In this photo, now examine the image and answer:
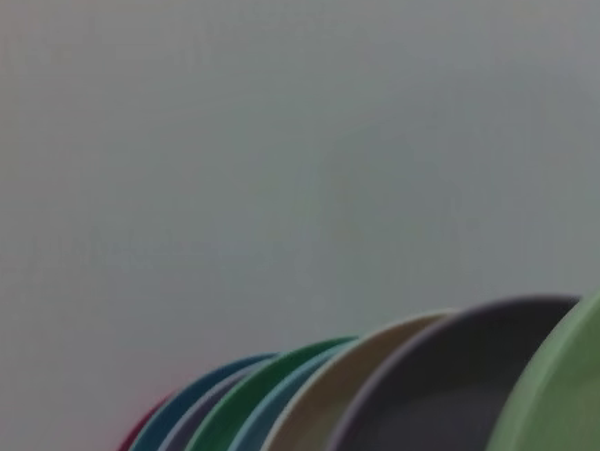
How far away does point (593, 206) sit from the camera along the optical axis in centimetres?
52.2

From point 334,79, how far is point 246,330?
6.18 inches

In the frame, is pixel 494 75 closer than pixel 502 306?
No

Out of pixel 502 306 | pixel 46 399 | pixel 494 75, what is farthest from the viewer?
pixel 494 75

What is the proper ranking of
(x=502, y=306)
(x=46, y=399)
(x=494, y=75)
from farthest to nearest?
(x=494, y=75) → (x=46, y=399) → (x=502, y=306)

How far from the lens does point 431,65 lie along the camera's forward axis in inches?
20.23

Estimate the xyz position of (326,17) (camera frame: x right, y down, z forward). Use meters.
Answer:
(0.015, -0.124, 0.503)

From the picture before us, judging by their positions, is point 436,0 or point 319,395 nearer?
point 319,395

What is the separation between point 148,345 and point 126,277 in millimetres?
38

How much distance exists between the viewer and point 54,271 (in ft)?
1.438

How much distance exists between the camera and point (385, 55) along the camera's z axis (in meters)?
0.508

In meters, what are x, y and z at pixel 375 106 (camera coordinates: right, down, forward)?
(0.044, -0.070, 0.500)

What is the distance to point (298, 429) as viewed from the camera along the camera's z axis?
0.827 ft

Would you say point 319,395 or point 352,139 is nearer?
point 319,395

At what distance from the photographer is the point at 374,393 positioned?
9.03 inches

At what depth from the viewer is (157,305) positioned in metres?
0.449

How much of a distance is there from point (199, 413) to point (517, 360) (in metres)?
0.134

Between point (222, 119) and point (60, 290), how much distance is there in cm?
13.2

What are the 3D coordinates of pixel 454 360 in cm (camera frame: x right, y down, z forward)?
(4.4, 3.9, 24.4)

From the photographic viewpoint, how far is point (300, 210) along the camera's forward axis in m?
0.476

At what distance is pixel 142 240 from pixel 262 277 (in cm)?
6.9

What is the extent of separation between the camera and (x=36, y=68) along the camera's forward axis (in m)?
0.455

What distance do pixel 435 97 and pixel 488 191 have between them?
64 millimetres
